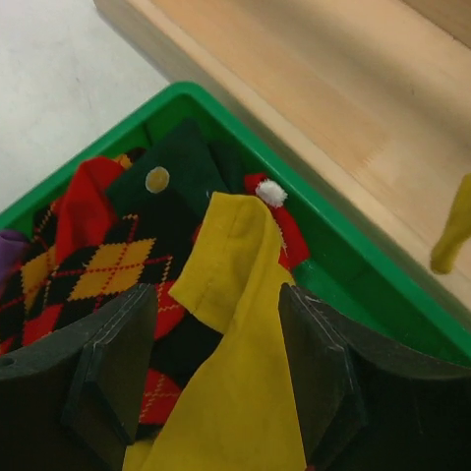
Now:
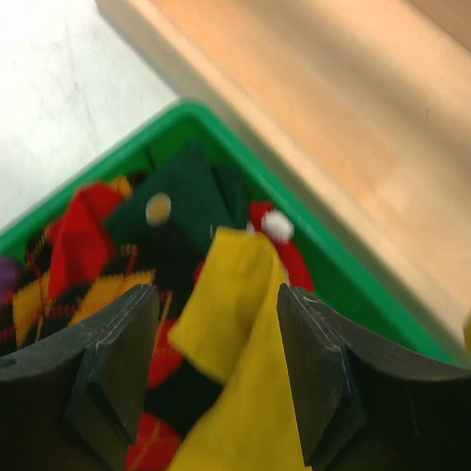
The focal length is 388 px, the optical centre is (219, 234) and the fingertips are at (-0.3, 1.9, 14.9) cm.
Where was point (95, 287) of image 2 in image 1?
[99, 254]
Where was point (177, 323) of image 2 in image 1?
[177, 281]
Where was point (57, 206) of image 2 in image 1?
[62, 180]
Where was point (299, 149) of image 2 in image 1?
[291, 127]
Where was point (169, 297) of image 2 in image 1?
[169, 261]
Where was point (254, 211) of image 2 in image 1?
[248, 181]
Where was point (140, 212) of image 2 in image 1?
[140, 184]
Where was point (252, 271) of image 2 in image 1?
[246, 231]
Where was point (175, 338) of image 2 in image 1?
[176, 295]
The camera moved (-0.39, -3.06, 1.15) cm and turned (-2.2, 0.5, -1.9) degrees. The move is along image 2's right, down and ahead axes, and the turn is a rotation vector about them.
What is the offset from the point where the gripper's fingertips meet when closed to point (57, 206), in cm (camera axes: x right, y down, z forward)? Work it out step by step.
In image 1: (62, 180)
Lens distortion: small
Corrected for the turn = (62, 180) rotated by (2.2, -0.5, 1.9) degrees = (59, 159)
Parallax in y = 159 − 206 = -47 px
Pixels from centre = 159 − 234 = -75 px
Depth = (focal length × move down − pixels from centre × move ahead) ÷ parallax = (388 × (-3.06) − (-75) × 1.15) ÷ (-47) = (-1187.28 − (-86.25)) ÷ (-47) = -1101.03 ÷ (-47) = 23.4 cm
Right of the camera = (x − centre x) × depth ÷ focal length = (57 − 219) × 23.4 ÷ 388 = -9.8 cm
Down from the camera = (y − centre y) × depth ÷ focal length = (206 − 234) × 23.4 ÷ 388 = -1.7 cm
From the fingertips = (right, down, depth) − fingertips = (-9.8, -1.7, 23.4) − (-0.3, 1.9, 14.9) = (-9.5, -3.6, 8.5) cm
If I closed now, would that point be between the fingertips? no
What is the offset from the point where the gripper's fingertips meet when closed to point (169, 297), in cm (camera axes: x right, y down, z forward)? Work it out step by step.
In image 1: (169, 261)
Lens distortion: small
Corrected for the turn = (169, 261) rotated by (2.2, -0.5, 1.9) degrees = (165, 244)
Parallax in y = 244 − 297 = -53 px
Pixels from centre = 244 − 234 = 10 px
Depth = (focal length × move down − pixels from centre × move ahead) ÷ parallax = (388 × (-3.06) − 10 × 1.15) ÷ (-53) = (-1187.28 − 11.5) ÷ (-53) = -1198.78 ÷ (-53) = 22.6 cm
Right of the camera = (x − centre x) × depth ÷ focal length = (169 − 219) × 22.6 ÷ 388 = -2.9 cm
Down from the camera = (y − centre y) × depth ÷ focal length = (297 − 234) × 22.6 ÷ 388 = 3.7 cm
From the fingertips = (right, down, depth) − fingertips = (-2.9, 3.7, 22.6) − (-0.3, 1.9, 14.9) = (-2.6, 1.8, 7.7) cm
If I closed now, would that point be between the fingertips? no
